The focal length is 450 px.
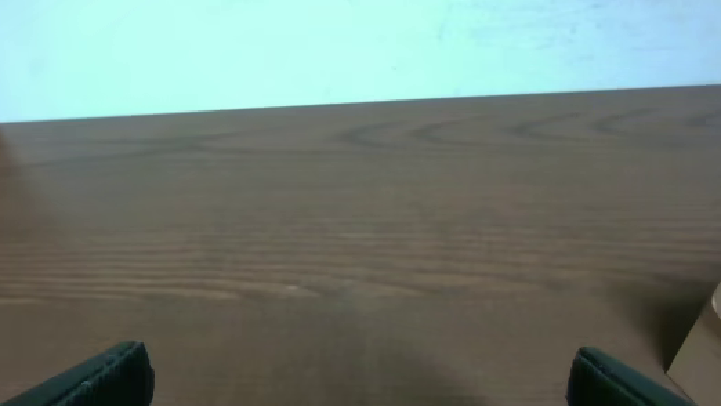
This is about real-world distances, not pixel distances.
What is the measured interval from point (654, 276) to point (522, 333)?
11.6 centimetres

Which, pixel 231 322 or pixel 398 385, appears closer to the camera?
pixel 398 385

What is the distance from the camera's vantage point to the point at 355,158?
49.5 centimetres

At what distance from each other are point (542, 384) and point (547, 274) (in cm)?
9.6

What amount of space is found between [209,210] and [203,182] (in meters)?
0.054

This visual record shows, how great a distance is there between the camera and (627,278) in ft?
1.067

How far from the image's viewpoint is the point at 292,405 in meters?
0.261

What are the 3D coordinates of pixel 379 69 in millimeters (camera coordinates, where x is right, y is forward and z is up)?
(24, 583, 172)

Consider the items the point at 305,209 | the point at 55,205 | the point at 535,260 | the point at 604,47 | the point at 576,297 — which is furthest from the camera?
the point at 604,47

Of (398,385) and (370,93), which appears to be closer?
(398,385)

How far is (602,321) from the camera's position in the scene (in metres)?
0.296

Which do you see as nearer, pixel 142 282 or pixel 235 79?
pixel 142 282

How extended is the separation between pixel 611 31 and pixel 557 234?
0.328m

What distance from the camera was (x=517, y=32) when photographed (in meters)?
0.552

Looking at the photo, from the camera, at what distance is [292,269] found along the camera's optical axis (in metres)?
0.356

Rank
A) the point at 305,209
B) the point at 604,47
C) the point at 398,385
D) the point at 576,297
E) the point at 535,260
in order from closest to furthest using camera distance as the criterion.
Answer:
the point at 398,385
the point at 576,297
the point at 535,260
the point at 305,209
the point at 604,47

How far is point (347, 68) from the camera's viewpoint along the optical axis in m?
0.583

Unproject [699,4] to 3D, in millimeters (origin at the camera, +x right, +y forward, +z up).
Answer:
(398, 530, 232)

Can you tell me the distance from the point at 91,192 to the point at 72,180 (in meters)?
0.047

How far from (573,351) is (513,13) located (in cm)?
41.5

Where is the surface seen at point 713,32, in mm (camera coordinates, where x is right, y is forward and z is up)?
(427, 546, 206)

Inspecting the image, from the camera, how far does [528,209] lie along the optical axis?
40.0cm

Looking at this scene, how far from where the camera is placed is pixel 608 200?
40.2cm
